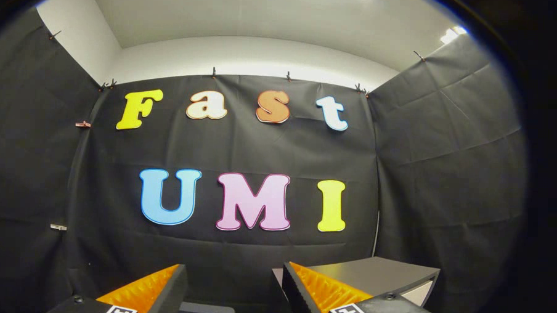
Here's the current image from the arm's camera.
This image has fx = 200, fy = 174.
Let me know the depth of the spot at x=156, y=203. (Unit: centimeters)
It's 78.3 centimetres away.
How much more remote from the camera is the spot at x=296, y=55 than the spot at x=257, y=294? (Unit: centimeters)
My estimate is 165.4 centimetres.
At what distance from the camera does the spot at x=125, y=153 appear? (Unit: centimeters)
83.8 centimetres from the camera.
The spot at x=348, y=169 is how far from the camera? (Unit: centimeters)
Around 109.8 centimetres.
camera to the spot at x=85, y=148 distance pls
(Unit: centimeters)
The camera is 75.2 centimetres from the spot at x=85, y=148.
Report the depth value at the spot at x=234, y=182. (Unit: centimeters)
92.0 centimetres, roughly.
